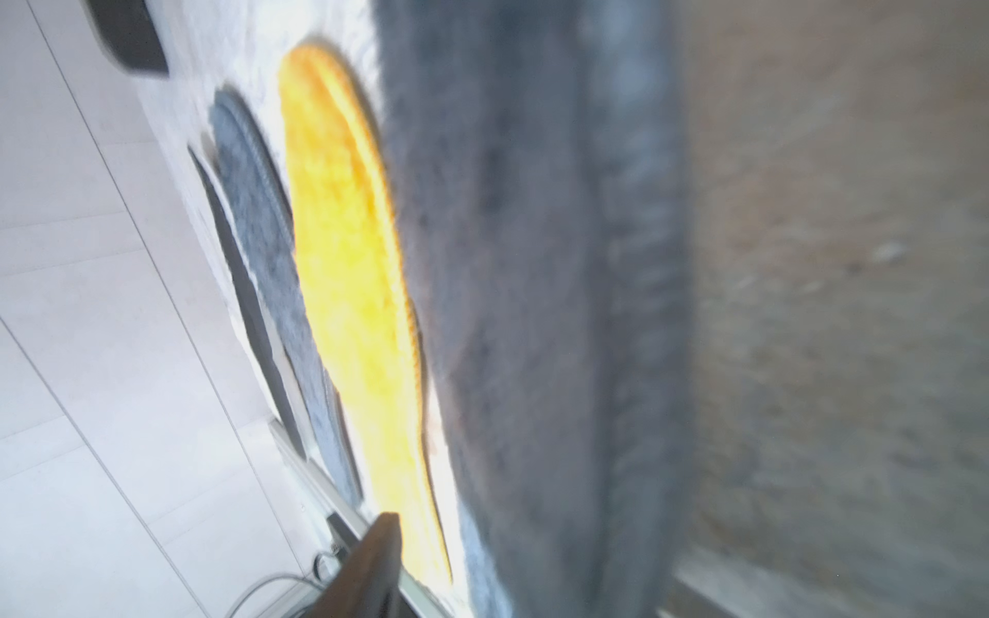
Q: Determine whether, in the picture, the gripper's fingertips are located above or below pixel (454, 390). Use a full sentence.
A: The gripper's fingertips appear below pixel (454, 390) in the picture.
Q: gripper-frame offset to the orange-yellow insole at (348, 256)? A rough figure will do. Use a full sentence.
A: Measured from the fingertips in the gripper frame, the orange-yellow insole at (348, 256) lies 5 centimeters to the left, 6 centimeters up and 5 centimeters forward.
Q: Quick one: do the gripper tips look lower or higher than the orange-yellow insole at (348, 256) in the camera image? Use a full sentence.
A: The gripper tips are lower in the camera image.
